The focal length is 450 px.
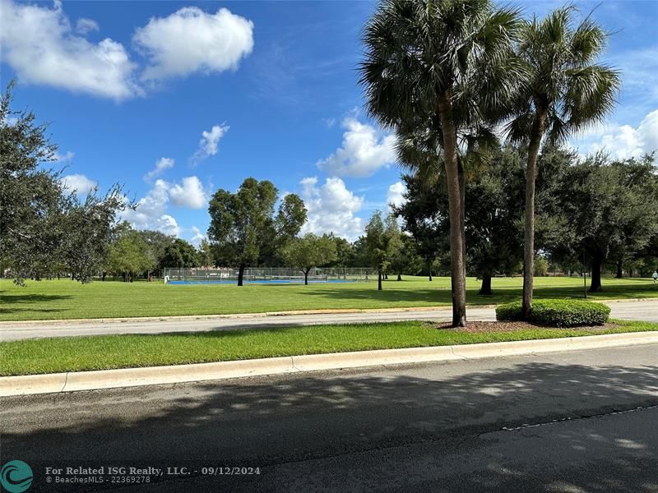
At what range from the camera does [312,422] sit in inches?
187

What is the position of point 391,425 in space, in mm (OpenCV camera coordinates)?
(658, 1870, 4695)

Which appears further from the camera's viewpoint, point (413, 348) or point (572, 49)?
point (572, 49)

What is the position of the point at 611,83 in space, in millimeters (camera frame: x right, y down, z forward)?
(7033, -4064, 11180)

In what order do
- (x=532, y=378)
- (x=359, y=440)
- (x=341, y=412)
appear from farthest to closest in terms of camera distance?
(x=532, y=378)
(x=341, y=412)
(x=359, y=440)

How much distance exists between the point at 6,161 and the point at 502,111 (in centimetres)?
1670

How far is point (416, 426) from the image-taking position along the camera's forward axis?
15.3ft

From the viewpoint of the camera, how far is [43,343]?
8273 mm

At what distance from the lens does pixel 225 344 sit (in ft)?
27.2

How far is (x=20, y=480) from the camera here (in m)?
3.50

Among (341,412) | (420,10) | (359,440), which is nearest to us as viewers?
(359,440)

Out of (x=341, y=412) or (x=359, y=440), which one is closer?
(x=359, y=440)

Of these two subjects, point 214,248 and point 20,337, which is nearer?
point 20,337

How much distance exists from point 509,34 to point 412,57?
7.24 ft

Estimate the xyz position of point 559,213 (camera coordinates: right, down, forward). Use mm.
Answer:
(13574, -1960, 26422)

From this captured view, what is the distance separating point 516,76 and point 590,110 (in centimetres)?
277

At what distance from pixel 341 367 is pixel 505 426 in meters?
3.05

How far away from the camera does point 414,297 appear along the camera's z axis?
2702 cm

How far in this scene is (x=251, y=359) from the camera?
7.13 meters

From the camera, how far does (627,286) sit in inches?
1588

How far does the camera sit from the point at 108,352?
749 cm

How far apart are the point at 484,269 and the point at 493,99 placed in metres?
18.2

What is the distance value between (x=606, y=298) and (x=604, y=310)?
17.6 metres
